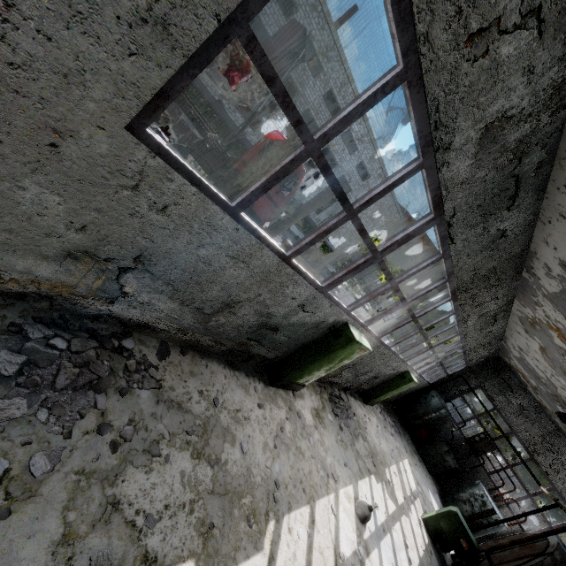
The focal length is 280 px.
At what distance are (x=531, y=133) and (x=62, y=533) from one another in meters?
7.20

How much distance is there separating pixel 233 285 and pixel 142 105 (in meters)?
2.62

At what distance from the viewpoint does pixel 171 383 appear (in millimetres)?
4656

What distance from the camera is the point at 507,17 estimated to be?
2678mm

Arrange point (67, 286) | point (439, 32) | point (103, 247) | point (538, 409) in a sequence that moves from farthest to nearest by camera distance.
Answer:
point (538, 409) → point (67, 286) → point (103, 247) → point (439, 32)

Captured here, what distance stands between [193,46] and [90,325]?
12.1 ft

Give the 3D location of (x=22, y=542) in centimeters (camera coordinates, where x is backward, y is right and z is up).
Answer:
(-243, -223, -223)

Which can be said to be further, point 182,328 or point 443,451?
point 443,451

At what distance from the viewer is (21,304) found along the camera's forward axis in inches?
136

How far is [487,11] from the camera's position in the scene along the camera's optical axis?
8.48ft

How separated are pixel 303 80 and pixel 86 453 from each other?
2850 centimetres

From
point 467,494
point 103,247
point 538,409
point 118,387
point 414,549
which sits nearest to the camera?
point 103,247

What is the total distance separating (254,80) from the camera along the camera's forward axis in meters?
9.31

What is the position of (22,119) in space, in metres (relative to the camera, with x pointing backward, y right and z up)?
(-2.18, -2.00, 1.25)

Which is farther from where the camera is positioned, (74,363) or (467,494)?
(467,494)

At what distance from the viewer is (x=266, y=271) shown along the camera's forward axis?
14.6 feet

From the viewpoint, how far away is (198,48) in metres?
2.20

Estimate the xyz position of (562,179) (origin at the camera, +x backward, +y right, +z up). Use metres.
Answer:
(-4.64, 4.58, 1.69)

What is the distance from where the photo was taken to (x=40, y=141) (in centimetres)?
231

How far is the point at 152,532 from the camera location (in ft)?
10.7

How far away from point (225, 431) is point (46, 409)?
283 cm

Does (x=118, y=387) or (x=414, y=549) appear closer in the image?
(x=118, y=387)

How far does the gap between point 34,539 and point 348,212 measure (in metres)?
4.80
